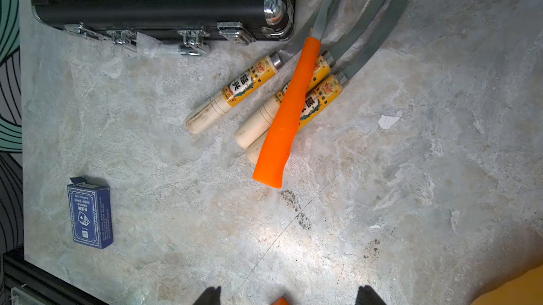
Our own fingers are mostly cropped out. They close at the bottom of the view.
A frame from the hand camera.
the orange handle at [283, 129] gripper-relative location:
2 mm to the left / 23 mm up / 158 mm forward
